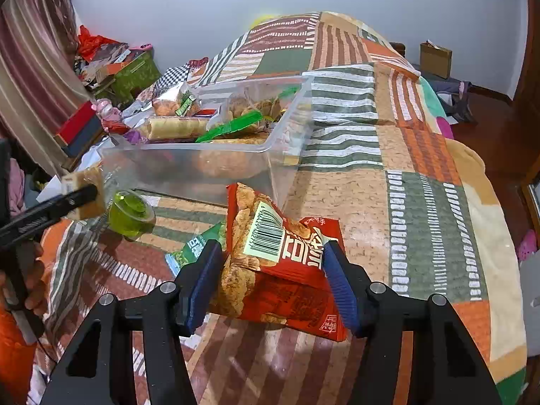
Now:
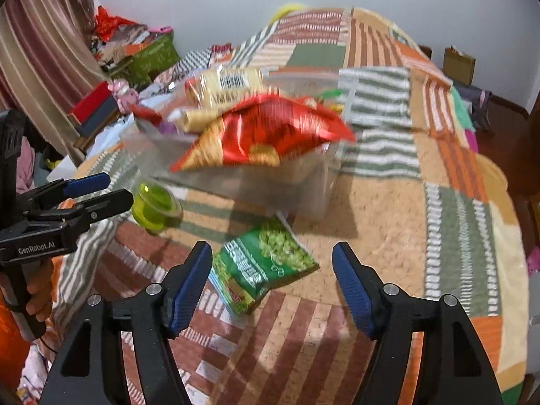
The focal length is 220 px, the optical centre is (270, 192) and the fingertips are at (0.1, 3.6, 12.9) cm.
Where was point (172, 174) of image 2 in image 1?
[147, 185]
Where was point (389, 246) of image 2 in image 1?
[349, 235]
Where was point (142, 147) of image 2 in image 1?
[120, 161]
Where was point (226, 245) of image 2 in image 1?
[189, 243]
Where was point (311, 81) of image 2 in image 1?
[270, 84]
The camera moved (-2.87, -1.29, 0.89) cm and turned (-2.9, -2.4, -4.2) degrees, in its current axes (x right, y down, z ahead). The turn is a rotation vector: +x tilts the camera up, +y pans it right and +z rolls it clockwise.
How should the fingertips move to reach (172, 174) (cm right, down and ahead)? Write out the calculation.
In image 1: (147, 185)
Lens distortion: too large to triangulate
Estimated depth ≈ 24.0 cm
Right of the camera ≈ -11.5 cm
Down from the camera ≈ -2.1 cm
Offset = (right, down, depth) − fingertips = (-11.5, -2.1, 24.0) − (0.1, 3.6, 12.9) = (-11.6, -5.7, 11.1) cm
Between the fingers? no
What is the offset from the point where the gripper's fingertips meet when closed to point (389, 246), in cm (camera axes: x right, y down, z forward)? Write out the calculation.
In image 1: (349, 235)
Lens distortion: too large to triangulate
Estimated depth ≈ 15.4 cm
Right of the camera ≈ 9.5 cm
Down from the camera ≈ 4.3 cm
Offset = (right, down, depth) − fingertips = (9.5, 4.3, 15.4) − (0.1, 3.6, 12.9) = (9.4, 0.7, 2.5) cm
Between the fingers? no
